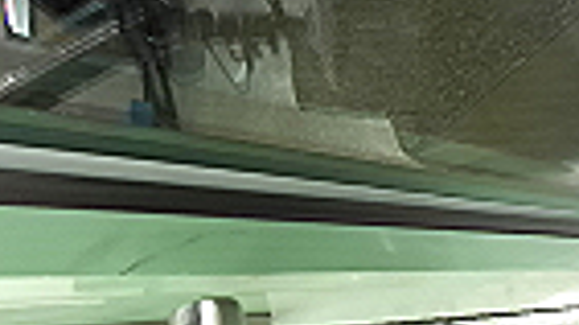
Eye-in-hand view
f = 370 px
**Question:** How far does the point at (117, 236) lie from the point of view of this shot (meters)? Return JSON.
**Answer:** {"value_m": 0.154}

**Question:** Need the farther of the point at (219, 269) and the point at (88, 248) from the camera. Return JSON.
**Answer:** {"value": "point at (219, 269)"}

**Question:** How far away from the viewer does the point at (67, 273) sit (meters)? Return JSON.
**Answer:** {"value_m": 0.145}

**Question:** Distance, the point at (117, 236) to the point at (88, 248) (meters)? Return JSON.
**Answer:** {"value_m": 0.012}

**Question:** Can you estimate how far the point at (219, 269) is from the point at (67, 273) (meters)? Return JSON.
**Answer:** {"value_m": 0.063}

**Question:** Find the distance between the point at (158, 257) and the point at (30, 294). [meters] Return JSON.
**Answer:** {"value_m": 0.052}

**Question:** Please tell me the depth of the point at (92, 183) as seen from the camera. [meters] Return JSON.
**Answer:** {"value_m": 0.158}

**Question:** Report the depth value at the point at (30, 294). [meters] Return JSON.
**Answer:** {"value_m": 0.149}

